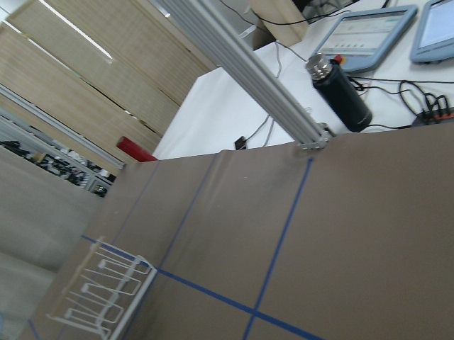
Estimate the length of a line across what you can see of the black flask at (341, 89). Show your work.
True size ~ 6.2 cm
Opposite edges: (326, 100), (350, 83)
Size in pixels = sqrt((350 - 326)**2 + (100 - 83)**2) = 29 px
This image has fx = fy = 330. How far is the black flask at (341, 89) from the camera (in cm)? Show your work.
Depth = focal length * true size / size in pixels = 330 * 6.2 / 29 = 70.6 cm
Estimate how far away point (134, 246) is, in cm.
112.5
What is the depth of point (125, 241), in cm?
119.0
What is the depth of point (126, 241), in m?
1.191
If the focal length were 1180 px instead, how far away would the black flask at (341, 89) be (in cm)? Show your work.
Depth = focal length * true size / size in pixels = 1180 * 6.2 / 29 = 252.3 cm
